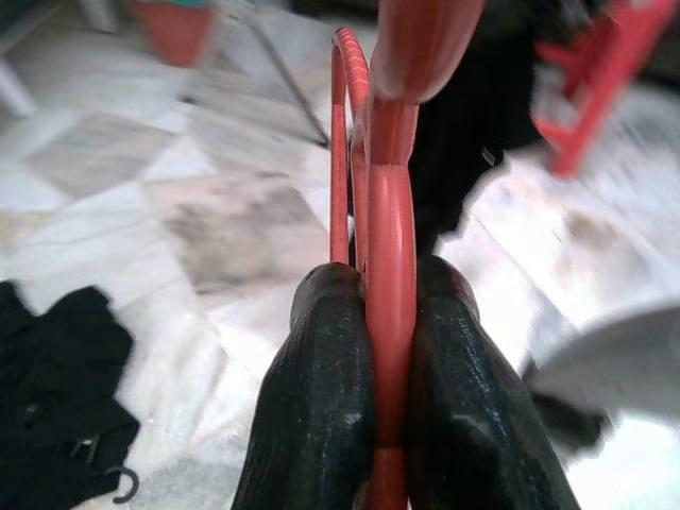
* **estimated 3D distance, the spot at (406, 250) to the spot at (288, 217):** 36.1 inches
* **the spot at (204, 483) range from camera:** 27.3 inches
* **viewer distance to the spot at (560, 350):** 17.4 inches
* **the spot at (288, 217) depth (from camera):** 38.4 inches
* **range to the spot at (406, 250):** 2.8 inches
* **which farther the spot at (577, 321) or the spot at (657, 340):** The spot at (577, 321)
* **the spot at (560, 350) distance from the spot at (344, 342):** 17.8 inches
